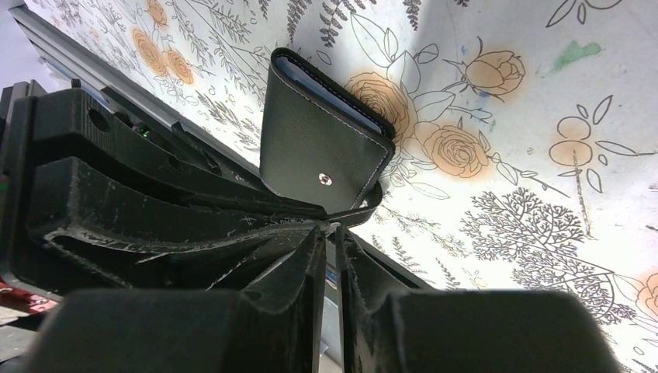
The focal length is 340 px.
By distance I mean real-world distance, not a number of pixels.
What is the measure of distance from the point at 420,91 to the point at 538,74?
44 millimetres

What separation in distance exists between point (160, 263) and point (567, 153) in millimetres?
154

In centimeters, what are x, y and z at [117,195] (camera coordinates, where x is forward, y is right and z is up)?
(9.6, -6.2, -0.1)

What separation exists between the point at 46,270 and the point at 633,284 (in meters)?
0.199

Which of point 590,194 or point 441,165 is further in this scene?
point 441,165

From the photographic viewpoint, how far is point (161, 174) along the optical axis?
4.68 inches

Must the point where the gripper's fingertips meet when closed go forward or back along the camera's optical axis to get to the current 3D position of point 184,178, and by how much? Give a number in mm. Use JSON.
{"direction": "back", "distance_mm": 21}

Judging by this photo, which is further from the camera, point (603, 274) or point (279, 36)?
point (279, 36)

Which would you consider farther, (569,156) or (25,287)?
(569,156)

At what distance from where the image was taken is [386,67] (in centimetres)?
14.1

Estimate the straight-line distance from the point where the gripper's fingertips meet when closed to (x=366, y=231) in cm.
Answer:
9.3

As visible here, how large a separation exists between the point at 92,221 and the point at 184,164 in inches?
2.10

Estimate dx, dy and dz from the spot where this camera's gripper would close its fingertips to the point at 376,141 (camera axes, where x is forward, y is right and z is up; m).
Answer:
(0.005, 0.021, 0.040)

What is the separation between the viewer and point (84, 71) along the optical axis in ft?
1.341

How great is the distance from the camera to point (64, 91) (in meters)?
0.100

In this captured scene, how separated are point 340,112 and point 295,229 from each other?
0.058 metres

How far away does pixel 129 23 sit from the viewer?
259mm

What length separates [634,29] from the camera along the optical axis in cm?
8.7

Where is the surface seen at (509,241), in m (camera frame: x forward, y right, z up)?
(0.161, 0.085, -0.024)

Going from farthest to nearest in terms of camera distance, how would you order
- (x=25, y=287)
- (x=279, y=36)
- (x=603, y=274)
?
(x=279, y=36) → (x=603, y=274) → (x=25, y=287)

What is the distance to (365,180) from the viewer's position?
175mm

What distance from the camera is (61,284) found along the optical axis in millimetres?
84

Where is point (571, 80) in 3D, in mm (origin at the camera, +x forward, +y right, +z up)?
(103, 74, 34)

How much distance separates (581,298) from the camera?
155 mm

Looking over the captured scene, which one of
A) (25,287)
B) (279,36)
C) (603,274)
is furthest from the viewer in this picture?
(279,36)

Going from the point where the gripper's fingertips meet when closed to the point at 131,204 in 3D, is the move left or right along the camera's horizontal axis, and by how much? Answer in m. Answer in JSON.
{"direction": "left", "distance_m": 0.059}

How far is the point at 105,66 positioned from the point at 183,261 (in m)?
0.331
